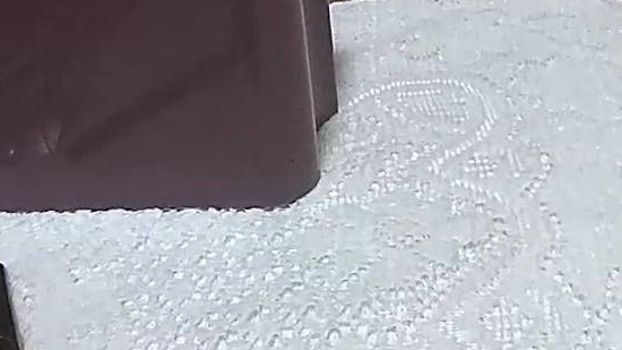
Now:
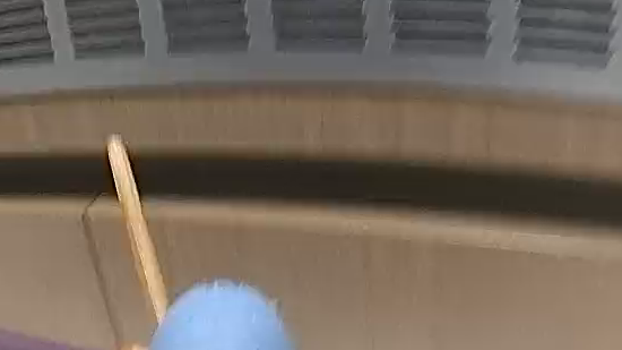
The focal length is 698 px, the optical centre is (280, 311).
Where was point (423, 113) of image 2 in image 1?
out of view
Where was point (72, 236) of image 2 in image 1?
out of view
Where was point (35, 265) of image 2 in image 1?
out of view
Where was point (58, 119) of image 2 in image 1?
out of view
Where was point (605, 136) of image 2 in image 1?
out of view
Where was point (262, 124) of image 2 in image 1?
out of view
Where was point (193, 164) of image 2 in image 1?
out of view
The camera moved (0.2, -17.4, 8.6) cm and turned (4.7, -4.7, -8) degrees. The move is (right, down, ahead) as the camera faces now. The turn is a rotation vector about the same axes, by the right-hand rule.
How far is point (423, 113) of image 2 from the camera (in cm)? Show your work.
Same point in image 1: out of view, so can't triangulate
Estimated depth ≈ 21.0 cm
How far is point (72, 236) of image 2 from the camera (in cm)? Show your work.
Same point in image 1: out of view, so can't triangulate
Estimated depth ≈ 28.8 cm
